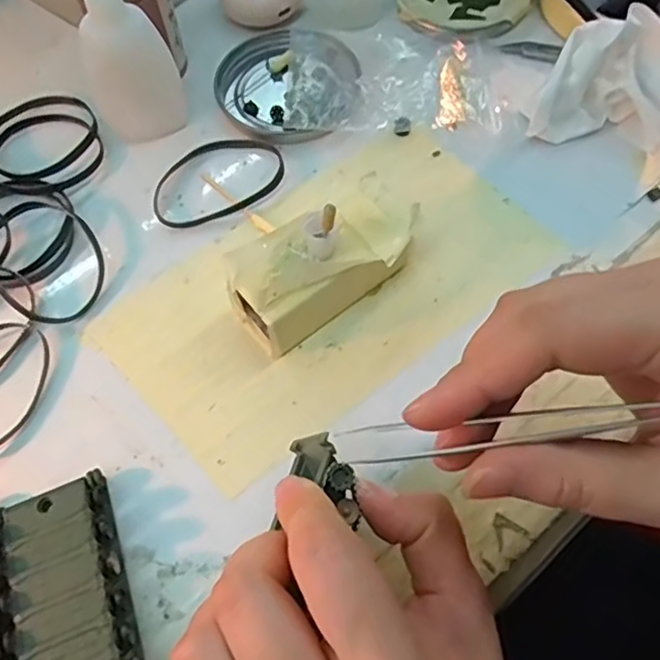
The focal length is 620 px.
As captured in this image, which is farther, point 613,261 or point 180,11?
point 180,11

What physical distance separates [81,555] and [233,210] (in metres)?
0.171

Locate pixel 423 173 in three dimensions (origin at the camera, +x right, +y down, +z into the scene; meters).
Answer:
(0.048, -0.081, 0.320)

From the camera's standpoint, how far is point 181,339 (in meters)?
0.282

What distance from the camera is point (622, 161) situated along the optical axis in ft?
1.042

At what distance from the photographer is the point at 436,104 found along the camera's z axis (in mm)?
324

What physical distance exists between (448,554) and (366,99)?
23.9 centimetres

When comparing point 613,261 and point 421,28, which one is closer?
point 613,261

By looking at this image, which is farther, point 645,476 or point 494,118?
point 494,118

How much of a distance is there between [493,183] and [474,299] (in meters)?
0.070

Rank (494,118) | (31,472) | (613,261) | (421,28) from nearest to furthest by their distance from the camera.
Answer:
1. (31,472)
2. (613,261)
3. (494,118)
4. (421,28)

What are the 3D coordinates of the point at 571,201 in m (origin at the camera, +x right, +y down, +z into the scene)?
(0.119, -0.063, 0.307)

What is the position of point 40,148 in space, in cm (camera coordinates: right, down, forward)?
(-15.6, -9.8, 33.5)

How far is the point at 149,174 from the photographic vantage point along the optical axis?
32.8 cm

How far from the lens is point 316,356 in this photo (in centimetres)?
27.5

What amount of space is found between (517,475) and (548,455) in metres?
0.010

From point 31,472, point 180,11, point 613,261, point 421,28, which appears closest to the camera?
point 31,472

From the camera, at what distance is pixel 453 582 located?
0.189 m

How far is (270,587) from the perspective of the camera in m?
0.166

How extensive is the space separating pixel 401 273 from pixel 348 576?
0.543 feet

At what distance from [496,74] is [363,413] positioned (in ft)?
0.679

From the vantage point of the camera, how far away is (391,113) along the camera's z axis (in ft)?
1.064

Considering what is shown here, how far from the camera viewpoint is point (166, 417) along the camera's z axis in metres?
0.265
